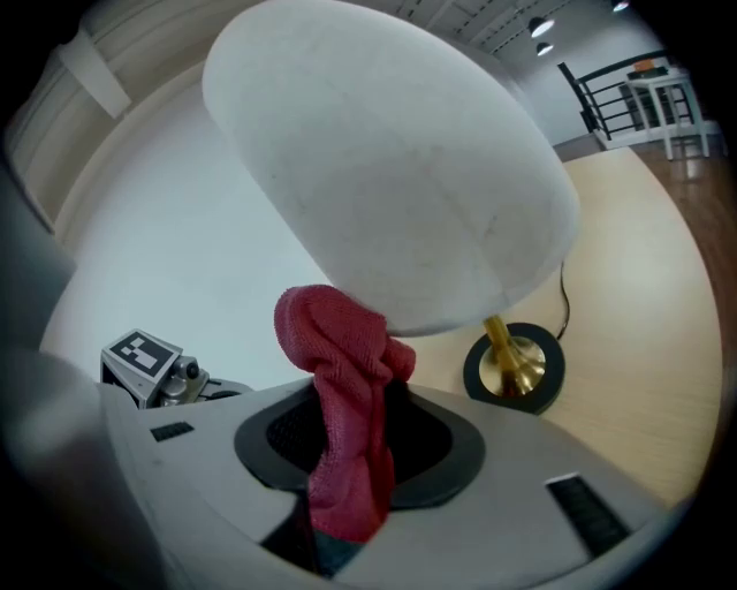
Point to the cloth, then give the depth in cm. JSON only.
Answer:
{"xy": [347, 382], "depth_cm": 7.7}

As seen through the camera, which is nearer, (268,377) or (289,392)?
(289,392)

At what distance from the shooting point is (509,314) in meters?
0.22

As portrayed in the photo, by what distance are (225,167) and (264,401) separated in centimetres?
99.0

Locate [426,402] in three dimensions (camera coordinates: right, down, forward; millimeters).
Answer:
(29, 50, 69)

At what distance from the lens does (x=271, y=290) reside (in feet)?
2.31

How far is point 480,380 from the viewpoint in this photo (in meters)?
0.17

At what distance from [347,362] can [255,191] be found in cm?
87.1

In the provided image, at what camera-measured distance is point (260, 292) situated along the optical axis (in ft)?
2.26

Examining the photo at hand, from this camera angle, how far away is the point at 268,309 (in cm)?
70.7

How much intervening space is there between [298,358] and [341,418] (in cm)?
3.7

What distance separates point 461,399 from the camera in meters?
0.07

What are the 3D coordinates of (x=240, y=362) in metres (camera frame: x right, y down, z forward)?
(-0.572, 0.324, 0.678)

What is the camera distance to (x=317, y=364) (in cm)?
8.2

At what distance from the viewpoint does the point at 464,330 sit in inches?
10.74

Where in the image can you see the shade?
[392, 174]

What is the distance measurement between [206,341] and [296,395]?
0.90m

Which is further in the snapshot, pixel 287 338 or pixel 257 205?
pixel 257 205

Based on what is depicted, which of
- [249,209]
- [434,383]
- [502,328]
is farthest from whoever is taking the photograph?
[249,209]
